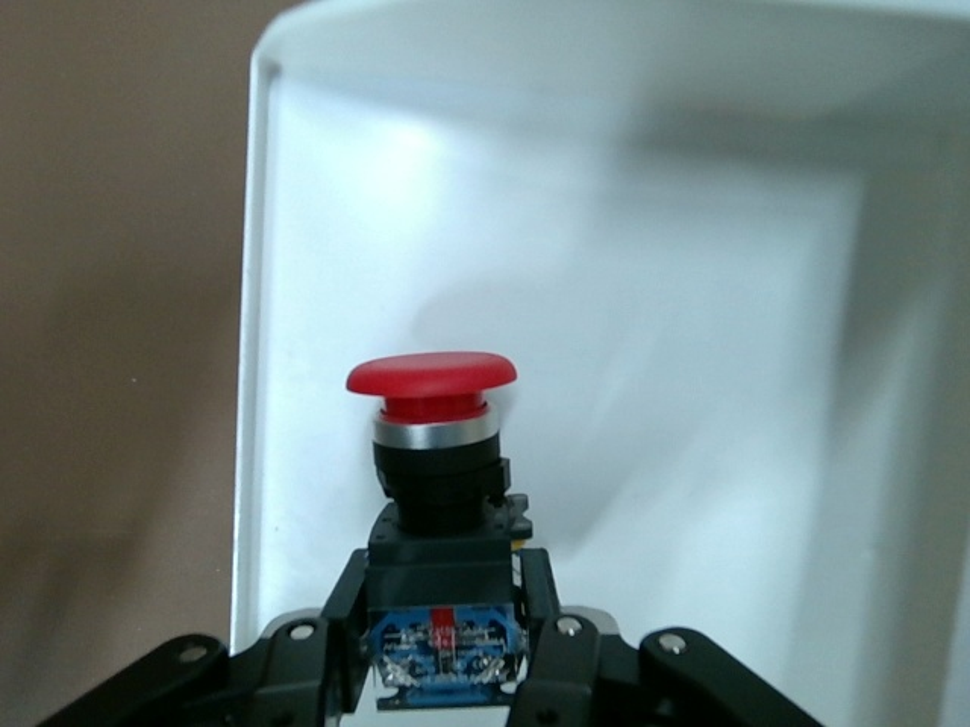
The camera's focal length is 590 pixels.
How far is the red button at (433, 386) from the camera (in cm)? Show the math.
Actual span ~ 3.6 cm
Opposite edges: (360, 393), (513, 380)
Apparent span = sqrt((513 - 360)**2 + (393 - 380)**2) = 154 px
Distance from the camera = focal length * actual span / apparent span = 590 * 3.6 / 154 = 13.8 cm
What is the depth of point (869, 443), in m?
0.19
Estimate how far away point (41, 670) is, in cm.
34.1
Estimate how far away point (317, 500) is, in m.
0.18
